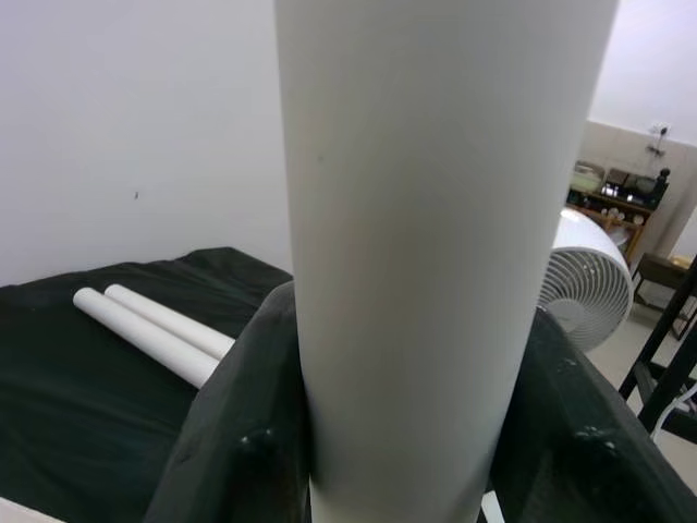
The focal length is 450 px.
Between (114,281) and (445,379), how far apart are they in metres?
0.572

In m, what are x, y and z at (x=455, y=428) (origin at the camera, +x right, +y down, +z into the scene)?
(0.014, 0.023, 0.059)

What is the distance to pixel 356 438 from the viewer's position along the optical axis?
61mm

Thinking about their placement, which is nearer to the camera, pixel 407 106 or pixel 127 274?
pixel 407 106

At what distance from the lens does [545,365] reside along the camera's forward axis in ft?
0.202

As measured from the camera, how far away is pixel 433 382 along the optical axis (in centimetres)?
5.5

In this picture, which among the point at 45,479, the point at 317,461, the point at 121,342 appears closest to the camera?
the point at 317,461

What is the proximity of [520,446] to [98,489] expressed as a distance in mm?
315

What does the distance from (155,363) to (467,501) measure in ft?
1.330

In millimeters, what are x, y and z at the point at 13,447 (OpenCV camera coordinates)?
(-229, 126, 293)

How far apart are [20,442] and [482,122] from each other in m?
0.373

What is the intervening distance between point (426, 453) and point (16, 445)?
13.72 inches

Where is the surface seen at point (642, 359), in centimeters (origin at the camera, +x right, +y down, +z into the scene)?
(55.2, 18.9, 84.0)

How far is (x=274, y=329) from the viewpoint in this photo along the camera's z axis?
0.224 feet

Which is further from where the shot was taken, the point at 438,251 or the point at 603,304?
the point at 603,304

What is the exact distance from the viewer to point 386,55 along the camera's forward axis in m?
0.047

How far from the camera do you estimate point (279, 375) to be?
0.060 meters

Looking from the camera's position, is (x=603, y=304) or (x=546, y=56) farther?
(x=603, y=304)

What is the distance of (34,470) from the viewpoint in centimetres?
28.3

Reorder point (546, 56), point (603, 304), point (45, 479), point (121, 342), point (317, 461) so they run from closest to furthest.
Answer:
1. point (546, 56)
2. point (317, 461)
3. point (45, 479)
4. point (121, 342)
5. point (603, 304)

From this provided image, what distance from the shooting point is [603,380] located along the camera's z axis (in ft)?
0.203

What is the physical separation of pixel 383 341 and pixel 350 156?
0.023 meters

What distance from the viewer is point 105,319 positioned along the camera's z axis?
440mm
